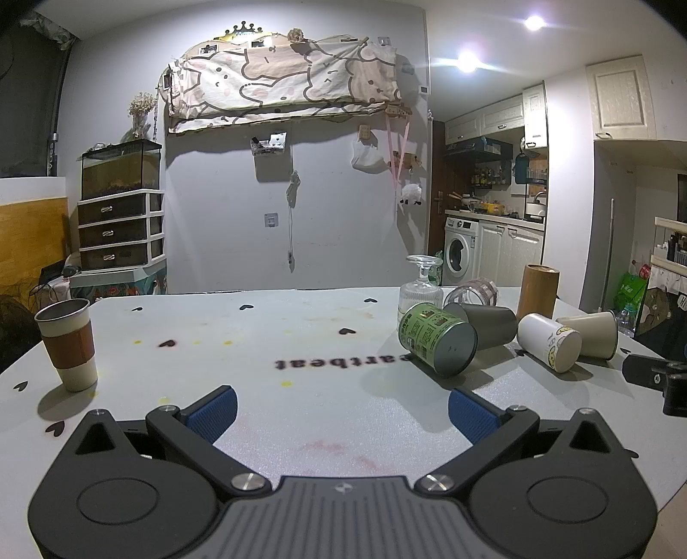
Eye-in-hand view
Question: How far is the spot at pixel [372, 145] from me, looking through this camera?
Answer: Around 113.5 centimeters

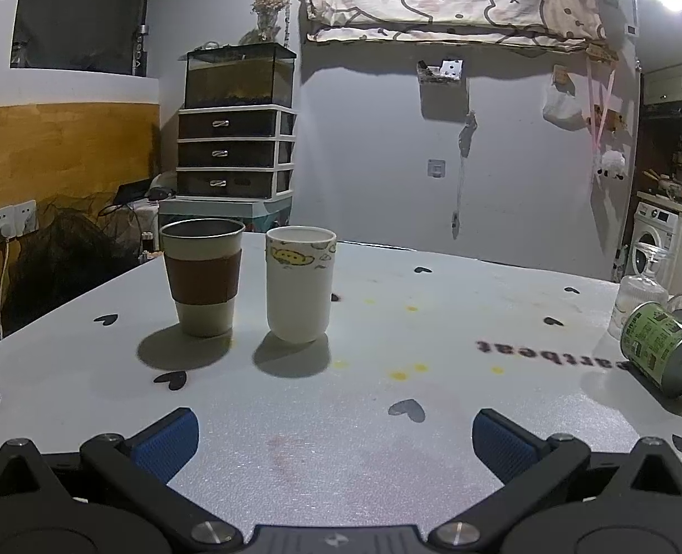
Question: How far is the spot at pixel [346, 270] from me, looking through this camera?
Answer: Around 58.3 centimeters

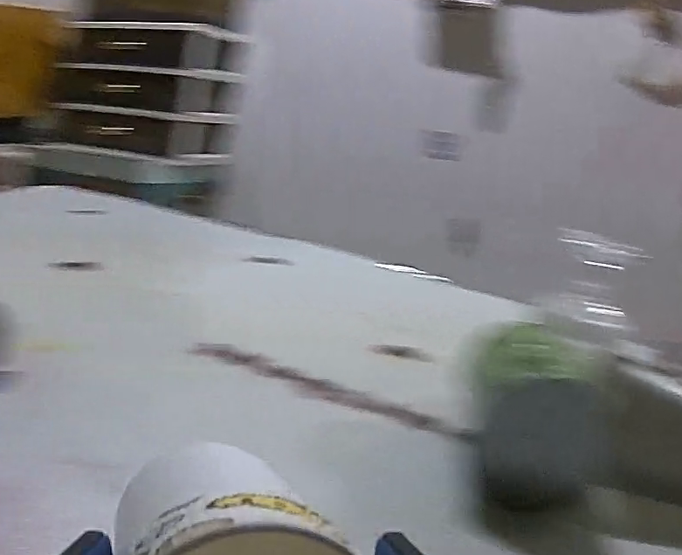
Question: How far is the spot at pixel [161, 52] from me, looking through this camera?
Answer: Around 116.2 centimeters

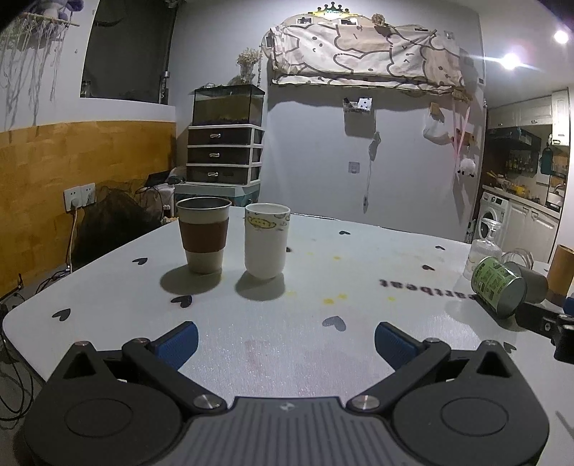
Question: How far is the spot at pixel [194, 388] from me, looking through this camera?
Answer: Around 6.6 centimeters

